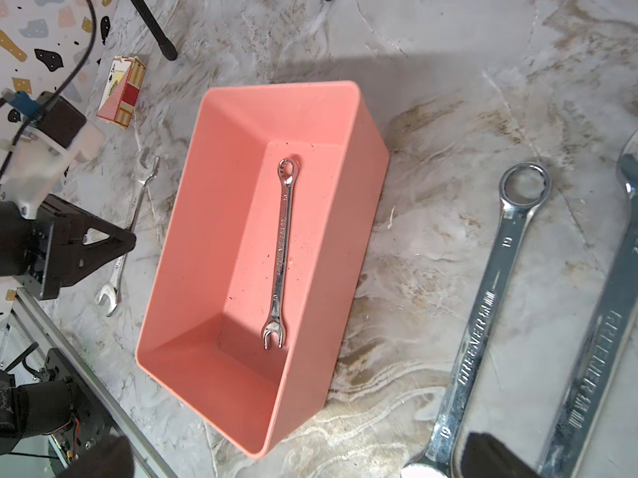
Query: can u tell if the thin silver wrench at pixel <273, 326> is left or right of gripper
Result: left
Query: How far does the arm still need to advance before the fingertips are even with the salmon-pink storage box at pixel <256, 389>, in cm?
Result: 16.3cm
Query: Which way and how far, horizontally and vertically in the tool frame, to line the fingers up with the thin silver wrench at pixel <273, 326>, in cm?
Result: 2.6cm to the left, 11.2cm down
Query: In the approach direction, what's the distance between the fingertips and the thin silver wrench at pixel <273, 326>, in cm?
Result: 19.6cm
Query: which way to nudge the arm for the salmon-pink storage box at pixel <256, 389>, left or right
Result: left
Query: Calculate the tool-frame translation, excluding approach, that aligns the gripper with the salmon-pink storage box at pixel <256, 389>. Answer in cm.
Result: 4.0cm to the left, 15.1cm down
